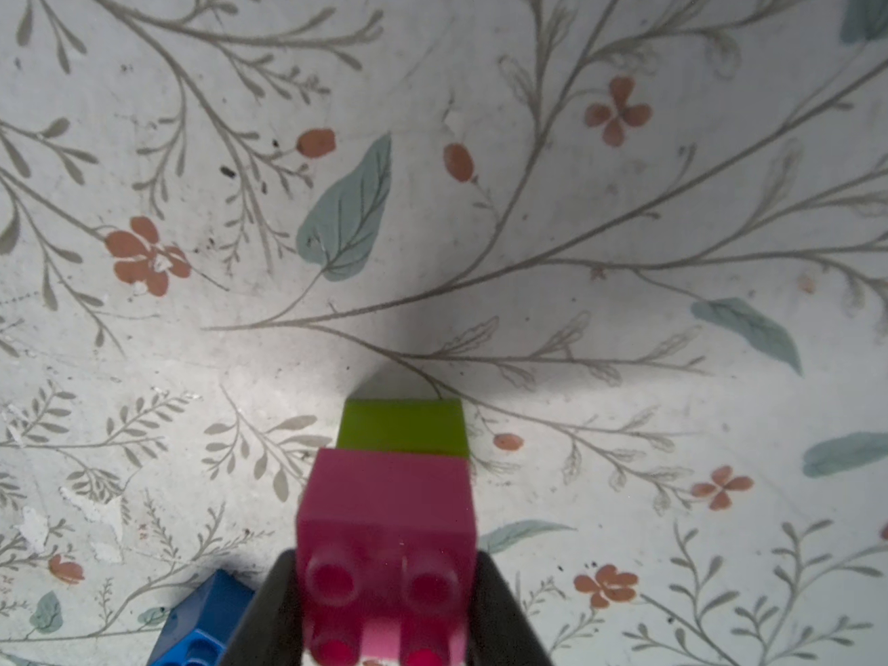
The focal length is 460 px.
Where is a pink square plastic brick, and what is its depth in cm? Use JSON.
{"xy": [384, 515], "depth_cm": 8.1}
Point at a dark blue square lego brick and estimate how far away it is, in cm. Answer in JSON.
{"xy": [199, 628], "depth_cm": 13.8}
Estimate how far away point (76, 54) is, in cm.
9.5
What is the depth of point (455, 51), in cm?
9.1
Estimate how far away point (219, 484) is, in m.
0.138
